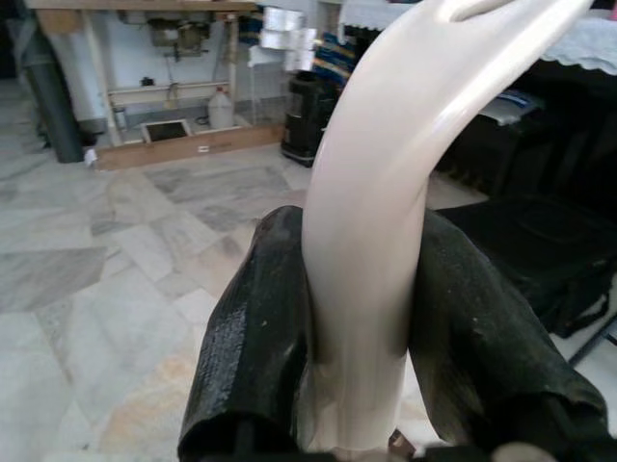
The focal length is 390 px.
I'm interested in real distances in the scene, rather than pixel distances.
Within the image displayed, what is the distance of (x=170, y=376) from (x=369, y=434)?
2.928 feet

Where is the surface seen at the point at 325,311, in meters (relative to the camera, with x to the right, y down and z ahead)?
(0.003, 0.015, 0.069)

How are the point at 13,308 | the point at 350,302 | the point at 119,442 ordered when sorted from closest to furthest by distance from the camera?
1. the point at 350,302
2. the point at 119,442
3. the point at 13,308

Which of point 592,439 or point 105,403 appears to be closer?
point 592,439

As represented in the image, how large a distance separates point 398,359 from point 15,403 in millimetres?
1037

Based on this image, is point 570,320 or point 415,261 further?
point 570,320

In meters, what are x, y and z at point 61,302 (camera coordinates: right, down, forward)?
(-0.663, 0.207, 1.045)

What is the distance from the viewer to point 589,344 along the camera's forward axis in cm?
89.0

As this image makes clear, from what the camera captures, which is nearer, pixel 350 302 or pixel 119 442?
pixel 350 302

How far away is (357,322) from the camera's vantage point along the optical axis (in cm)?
6.8

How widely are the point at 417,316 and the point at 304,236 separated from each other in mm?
25

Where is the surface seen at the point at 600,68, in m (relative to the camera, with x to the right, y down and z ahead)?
(0.805, -0.434, 1.071)

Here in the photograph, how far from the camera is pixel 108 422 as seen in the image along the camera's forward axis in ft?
2.65

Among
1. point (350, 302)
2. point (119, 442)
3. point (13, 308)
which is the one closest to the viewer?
point (350, 302)

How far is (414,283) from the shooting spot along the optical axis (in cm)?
6.8

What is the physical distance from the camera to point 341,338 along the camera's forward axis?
2.78 inches

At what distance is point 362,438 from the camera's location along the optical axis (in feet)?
0.30

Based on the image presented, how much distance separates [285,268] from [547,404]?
2.22 inches

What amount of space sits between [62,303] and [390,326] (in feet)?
3.92

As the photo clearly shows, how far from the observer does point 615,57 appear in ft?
3.30

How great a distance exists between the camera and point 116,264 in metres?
1.19

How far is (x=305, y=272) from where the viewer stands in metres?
0.07

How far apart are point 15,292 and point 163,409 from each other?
60.0cm
